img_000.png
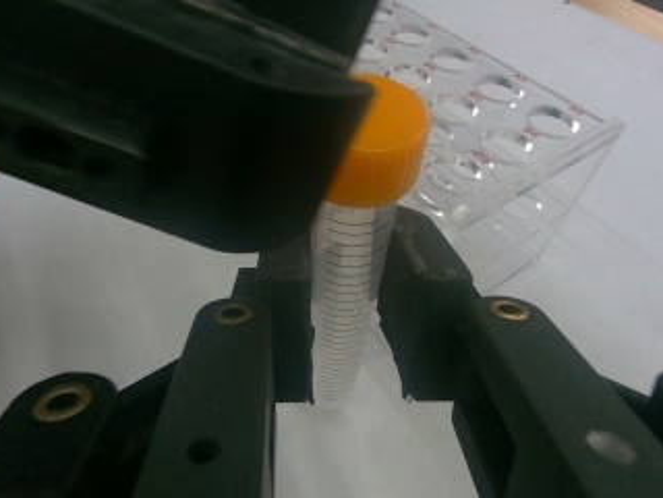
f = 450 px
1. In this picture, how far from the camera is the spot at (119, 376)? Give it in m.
approximately 0.163 meters
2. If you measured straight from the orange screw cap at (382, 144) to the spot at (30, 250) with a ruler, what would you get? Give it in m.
approximately 0.199 meters
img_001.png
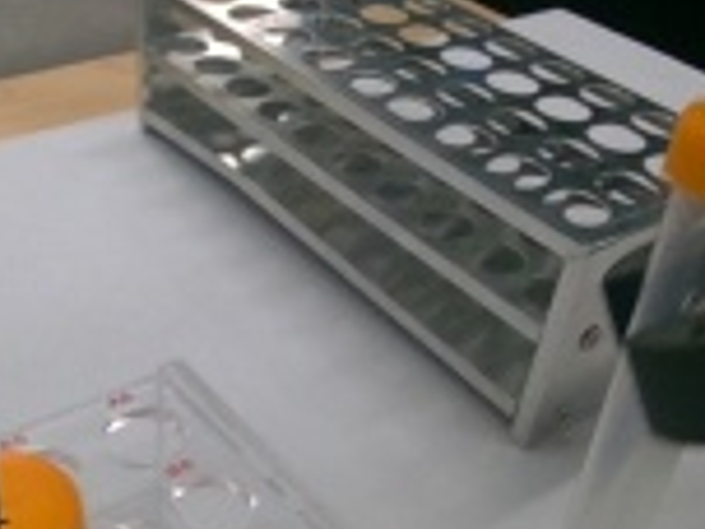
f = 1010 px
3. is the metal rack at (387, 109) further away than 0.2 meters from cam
yes
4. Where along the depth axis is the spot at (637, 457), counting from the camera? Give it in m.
approximately 0.177 meters
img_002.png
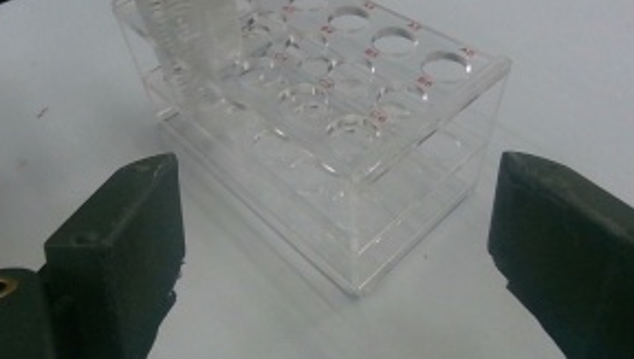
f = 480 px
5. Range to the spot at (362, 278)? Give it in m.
approximately 0.191 meters
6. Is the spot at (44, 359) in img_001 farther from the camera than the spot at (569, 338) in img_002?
yes
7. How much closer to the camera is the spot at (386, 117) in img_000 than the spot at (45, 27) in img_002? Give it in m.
0.273 meters
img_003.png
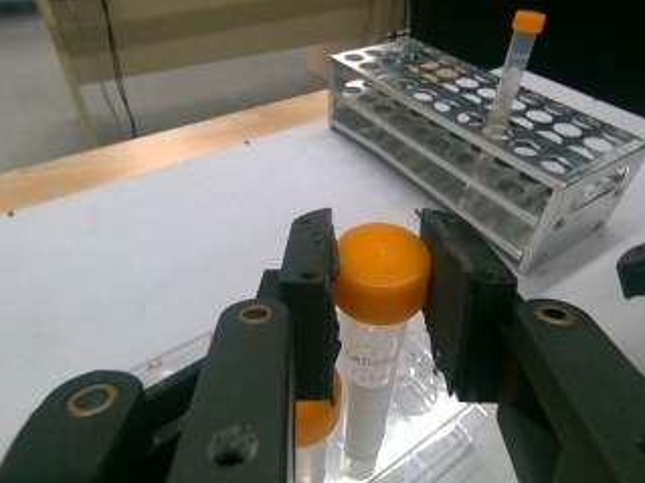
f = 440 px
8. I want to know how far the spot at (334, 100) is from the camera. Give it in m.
approximately 0.414 meters
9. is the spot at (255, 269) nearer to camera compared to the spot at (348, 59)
yes
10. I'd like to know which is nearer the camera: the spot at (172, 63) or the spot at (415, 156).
the spot at (415, 156)
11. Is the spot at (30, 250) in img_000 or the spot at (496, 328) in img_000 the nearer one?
the spot at (496, 328) in img_000
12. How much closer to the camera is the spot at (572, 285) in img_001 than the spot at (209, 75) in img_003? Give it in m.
2.008 meters
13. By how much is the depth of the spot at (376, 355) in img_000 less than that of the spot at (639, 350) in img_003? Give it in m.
0.074 meters
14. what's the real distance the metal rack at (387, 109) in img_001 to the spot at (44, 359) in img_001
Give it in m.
approximately 0.139 meters
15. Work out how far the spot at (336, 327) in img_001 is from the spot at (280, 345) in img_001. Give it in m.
approximately 0.023 meters
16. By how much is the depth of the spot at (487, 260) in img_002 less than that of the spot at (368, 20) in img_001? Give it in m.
0.199 meters
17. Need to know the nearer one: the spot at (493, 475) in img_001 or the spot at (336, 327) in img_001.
the spot at (493, 475) in img_001
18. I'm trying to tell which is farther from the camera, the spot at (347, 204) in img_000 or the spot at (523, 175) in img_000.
the spot at (523, 175) in img_000
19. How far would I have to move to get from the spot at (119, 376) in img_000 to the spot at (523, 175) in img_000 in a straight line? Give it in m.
approximately 0.155 meters
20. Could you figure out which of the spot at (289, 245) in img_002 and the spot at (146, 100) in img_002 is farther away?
the spot at (146, 100) in img_002
